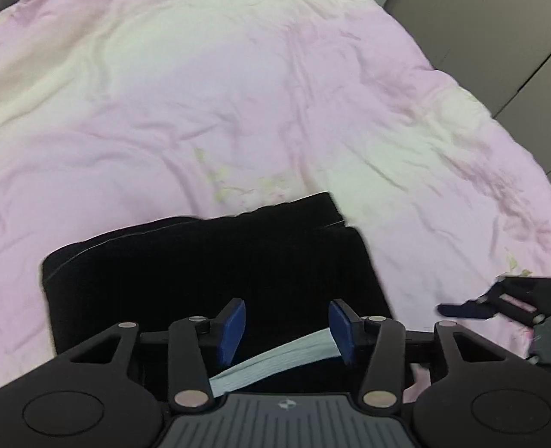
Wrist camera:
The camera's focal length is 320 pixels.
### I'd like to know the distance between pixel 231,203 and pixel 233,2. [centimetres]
approx 41.2 cm

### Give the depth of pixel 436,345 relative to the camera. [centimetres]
It's 8.2 cm away.

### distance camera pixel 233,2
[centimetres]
The depth is 49.4 cm.

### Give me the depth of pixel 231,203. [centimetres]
Depth: 35.6 cm.

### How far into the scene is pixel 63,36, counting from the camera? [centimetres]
37.9 cm.

